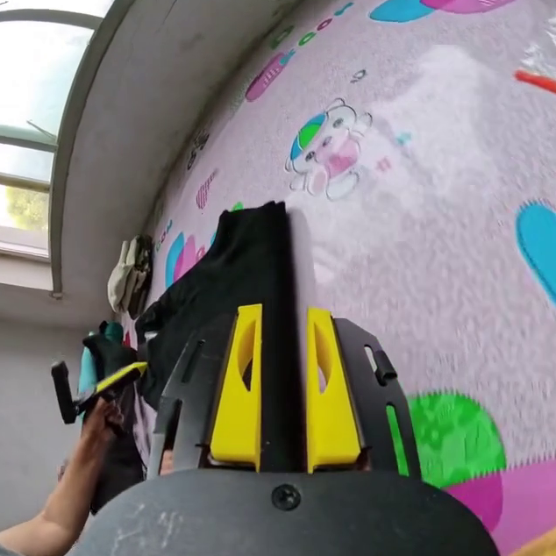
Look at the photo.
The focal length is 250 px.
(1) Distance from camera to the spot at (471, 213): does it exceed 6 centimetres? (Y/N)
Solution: Y
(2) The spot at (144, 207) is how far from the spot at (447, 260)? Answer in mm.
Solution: about 1254 millimetres
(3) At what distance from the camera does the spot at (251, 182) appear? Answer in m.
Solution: about 0.413 metres
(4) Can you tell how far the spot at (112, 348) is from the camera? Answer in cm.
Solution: about 83.5 centimetres
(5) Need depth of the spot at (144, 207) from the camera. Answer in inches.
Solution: about 42.9 inches
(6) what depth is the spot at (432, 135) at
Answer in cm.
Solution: about 18.5 centimetres
